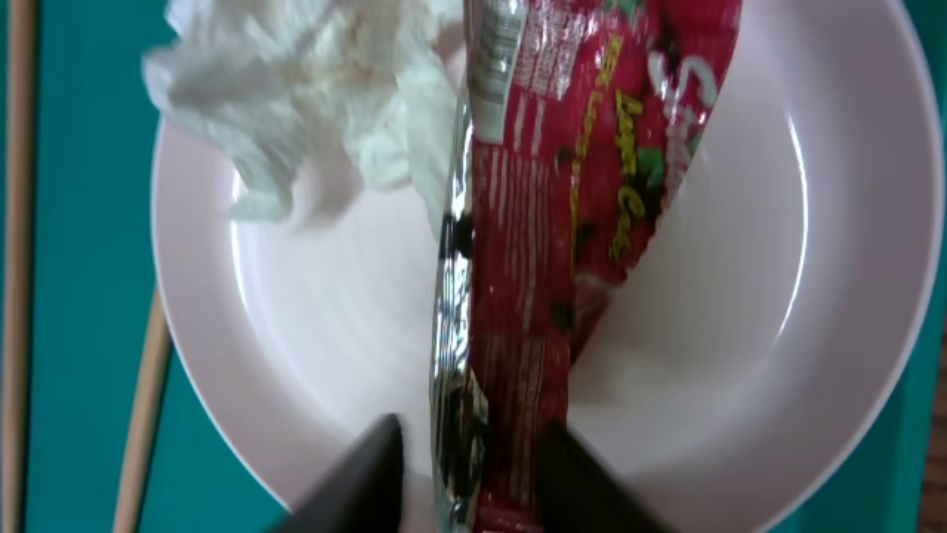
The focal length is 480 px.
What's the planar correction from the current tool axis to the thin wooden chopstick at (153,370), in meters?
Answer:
Left by 0.110 m, down by 0.032 m
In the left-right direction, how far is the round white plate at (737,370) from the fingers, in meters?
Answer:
Right by 0.063 m
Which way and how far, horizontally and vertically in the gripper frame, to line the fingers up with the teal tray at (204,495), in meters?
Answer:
Left by 0.093 m, down by 0.072 m
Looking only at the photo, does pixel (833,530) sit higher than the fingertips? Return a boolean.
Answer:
False
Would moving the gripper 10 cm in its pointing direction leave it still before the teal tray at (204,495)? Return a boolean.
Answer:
False
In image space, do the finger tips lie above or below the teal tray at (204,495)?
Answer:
Above
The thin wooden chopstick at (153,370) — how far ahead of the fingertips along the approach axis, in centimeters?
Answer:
6.3 cm
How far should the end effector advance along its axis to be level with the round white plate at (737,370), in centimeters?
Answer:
2.0 cm
